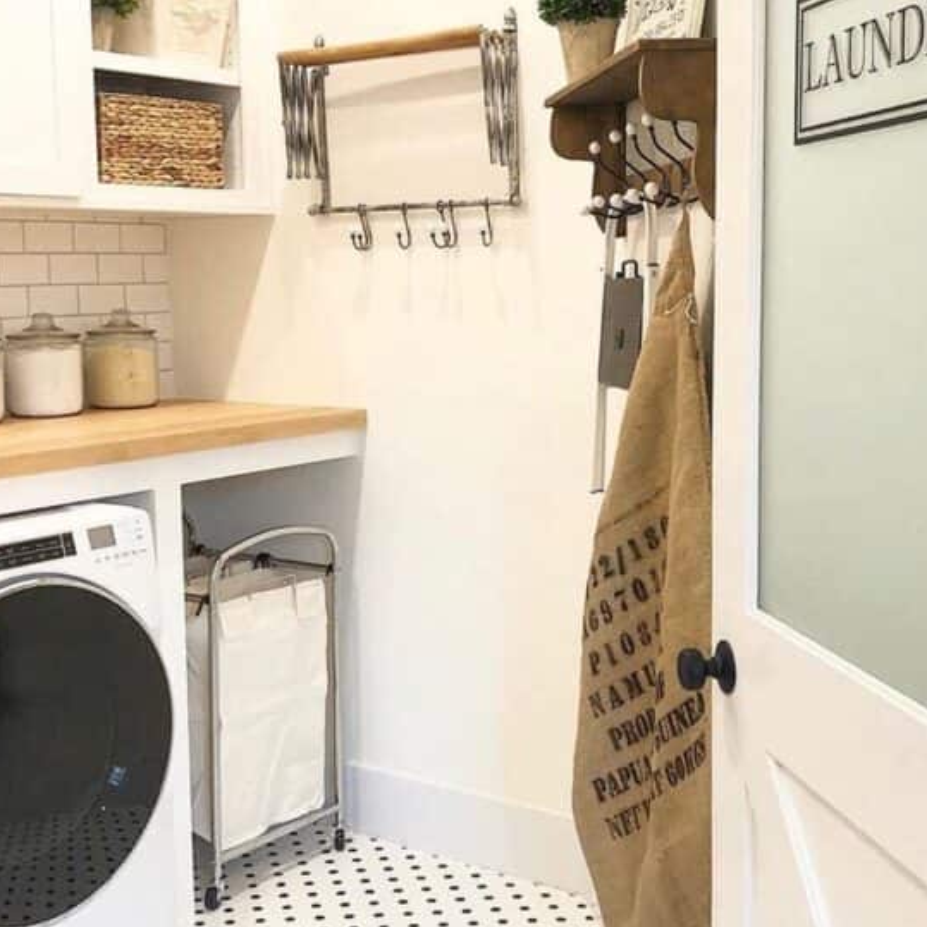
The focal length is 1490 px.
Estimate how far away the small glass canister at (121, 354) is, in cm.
339.1
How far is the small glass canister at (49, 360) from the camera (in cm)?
320.7
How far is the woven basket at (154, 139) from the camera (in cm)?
318.8
